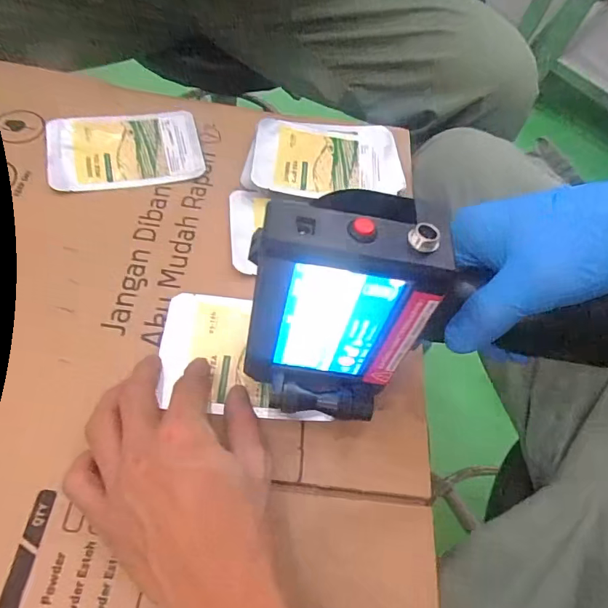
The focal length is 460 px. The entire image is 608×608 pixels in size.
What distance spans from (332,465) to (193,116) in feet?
1.133

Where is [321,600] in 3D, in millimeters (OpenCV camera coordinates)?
(10, 169, 264)

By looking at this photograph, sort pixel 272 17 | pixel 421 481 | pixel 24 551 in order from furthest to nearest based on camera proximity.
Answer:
pixel 272 17 > pixel 421 481 > pixel 24 551

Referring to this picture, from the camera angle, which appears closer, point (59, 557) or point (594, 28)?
point (59, 557)

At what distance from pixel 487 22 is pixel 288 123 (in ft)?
0.801

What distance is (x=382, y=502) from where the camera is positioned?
0.295m

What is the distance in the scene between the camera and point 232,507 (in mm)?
225

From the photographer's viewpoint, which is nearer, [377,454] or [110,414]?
[110,414]

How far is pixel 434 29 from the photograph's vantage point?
19.00 inches

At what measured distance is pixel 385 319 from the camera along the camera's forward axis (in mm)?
245

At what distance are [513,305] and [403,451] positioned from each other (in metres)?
0.133

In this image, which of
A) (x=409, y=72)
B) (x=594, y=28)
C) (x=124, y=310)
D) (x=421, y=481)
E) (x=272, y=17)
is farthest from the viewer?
(x=594, y=28)

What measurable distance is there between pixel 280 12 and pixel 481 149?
29.6 cm

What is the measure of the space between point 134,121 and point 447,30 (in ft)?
1.085

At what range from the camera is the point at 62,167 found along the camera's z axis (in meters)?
0.393

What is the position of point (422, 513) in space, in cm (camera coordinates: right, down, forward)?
(7.6, 13.3, 29.5)

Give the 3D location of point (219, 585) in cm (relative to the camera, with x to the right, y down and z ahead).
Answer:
(-3.8, 12.7, 21.0)

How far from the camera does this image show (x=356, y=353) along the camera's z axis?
275mm

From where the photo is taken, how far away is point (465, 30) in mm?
483

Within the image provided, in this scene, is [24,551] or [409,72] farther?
[409,72]

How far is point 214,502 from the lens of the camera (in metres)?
0.224

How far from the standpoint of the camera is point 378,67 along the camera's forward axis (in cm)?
52.1

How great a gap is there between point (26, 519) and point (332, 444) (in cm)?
18.5
